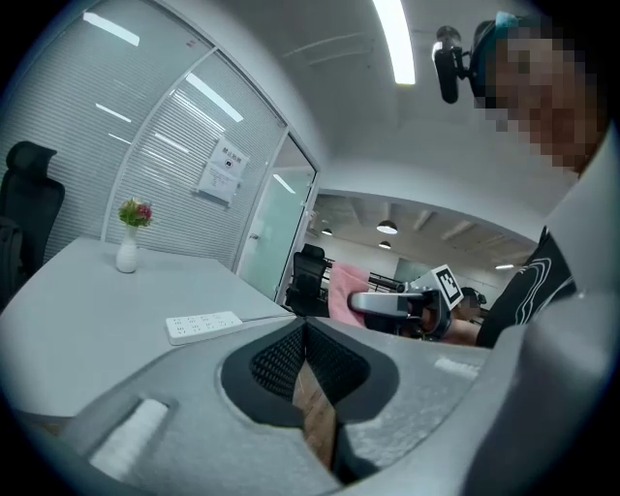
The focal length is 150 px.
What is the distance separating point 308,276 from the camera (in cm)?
206.5

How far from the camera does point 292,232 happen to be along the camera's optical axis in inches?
93.53

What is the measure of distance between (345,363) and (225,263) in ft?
4.925

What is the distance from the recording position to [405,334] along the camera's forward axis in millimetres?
167

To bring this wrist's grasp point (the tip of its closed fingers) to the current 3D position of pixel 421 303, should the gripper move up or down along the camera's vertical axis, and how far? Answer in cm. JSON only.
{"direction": "down", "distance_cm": 2.5}

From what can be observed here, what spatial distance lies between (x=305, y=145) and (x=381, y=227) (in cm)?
267.4

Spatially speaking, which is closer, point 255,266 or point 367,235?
point 255,266

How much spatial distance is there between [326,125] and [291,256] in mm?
2477

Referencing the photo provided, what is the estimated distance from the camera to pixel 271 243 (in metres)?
2.357

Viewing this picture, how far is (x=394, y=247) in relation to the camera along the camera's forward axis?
482.4 centimetres

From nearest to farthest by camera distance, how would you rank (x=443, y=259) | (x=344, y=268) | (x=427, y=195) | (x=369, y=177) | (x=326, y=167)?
1. (x=344, y=268)
2. (x=427, y=195)
3. (x=369, y=177)
4. (x=326, y=167)
5. (x=443, y=259)

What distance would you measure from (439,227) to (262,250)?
530.7 cm

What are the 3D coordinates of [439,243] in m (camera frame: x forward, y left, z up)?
(4.300, -4.768, 0.074)

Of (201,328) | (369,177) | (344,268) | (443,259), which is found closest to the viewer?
(344,268)

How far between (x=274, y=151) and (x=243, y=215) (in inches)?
32.45

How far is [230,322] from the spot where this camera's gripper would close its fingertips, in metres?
0.443

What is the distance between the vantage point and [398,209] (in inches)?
158.15

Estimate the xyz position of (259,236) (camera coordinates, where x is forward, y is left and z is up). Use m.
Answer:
(2.355, 0.821, 0.147)

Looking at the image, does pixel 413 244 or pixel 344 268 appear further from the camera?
pixel 413 244

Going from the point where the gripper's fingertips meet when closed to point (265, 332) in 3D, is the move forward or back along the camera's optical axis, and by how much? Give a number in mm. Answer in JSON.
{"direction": "back", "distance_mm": 31}

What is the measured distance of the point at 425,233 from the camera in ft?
14.652

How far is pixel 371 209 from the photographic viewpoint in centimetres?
437.1

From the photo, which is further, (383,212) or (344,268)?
(383,212)

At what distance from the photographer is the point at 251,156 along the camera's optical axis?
1254 millimetres

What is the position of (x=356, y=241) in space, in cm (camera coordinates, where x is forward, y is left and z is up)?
(481.1, -163.9, 13.5)

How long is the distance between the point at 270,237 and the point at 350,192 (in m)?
1.509

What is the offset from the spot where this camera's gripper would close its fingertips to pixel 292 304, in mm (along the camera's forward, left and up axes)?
(1542, 203, -646)
